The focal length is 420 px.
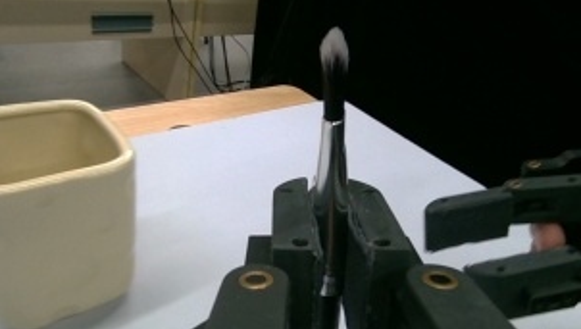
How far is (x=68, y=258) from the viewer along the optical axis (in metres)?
0.212

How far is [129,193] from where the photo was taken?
22.3 centimetres

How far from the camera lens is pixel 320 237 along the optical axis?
93 mm

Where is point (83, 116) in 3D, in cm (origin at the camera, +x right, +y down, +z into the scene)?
(-12.5, -2.9, 25.0)

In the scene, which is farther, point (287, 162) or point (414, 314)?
point (287, 162)

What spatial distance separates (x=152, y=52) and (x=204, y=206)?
1.668 meters

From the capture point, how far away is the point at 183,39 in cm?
163.9

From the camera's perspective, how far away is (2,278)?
0.199 m

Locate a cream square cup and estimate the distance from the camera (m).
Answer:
[39, 212], 0.188 m

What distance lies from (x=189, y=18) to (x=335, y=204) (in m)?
1.645

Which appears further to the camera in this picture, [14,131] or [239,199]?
[239,199]

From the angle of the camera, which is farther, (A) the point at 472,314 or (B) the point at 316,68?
(B) the point at 316,68

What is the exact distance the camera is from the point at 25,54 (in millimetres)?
1907

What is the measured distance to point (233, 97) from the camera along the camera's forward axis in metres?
0.614

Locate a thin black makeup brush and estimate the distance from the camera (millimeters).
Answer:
(331,124), 93 millimeters

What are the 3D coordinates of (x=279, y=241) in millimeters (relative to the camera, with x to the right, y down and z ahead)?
(-2, 15, 82)

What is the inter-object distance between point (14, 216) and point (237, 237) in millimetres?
180

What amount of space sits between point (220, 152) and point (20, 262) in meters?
0.260

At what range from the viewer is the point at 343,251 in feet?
0.300
